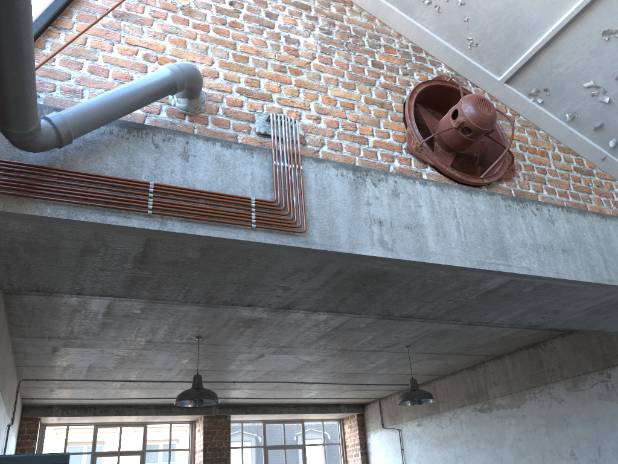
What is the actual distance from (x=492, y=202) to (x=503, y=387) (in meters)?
5.27

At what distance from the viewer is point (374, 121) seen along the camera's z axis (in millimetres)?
4034

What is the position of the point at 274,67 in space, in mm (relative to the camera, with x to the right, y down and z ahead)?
(-246, -1180, 3855)

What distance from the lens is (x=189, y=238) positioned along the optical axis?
2.94 m

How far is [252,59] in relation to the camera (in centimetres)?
380

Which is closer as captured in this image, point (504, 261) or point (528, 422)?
point (504, 261)

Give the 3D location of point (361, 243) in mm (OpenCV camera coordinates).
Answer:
(329, 73, 3338)

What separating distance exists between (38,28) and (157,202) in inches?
50.8

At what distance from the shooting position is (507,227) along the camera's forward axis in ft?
13.0

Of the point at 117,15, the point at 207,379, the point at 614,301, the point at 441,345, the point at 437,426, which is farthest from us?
the point at 437,426

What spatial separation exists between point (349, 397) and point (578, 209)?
303 inches

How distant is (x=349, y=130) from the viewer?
3.88 meters

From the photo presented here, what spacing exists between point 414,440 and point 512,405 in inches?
106

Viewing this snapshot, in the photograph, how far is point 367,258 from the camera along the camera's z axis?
3370 millimetres

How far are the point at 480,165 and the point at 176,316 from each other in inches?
132

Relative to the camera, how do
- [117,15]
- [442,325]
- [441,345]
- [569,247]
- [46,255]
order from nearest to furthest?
[46,255] < [117,15] < [569,247] < [442,325] < [441,345]

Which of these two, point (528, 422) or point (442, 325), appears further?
point (528, 422)

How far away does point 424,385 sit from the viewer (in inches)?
397

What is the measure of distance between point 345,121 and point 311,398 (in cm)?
804

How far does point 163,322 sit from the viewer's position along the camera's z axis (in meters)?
5.73

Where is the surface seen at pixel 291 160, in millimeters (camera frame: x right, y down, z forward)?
(-112, -450, 3364)

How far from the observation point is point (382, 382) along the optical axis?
32.0 feet
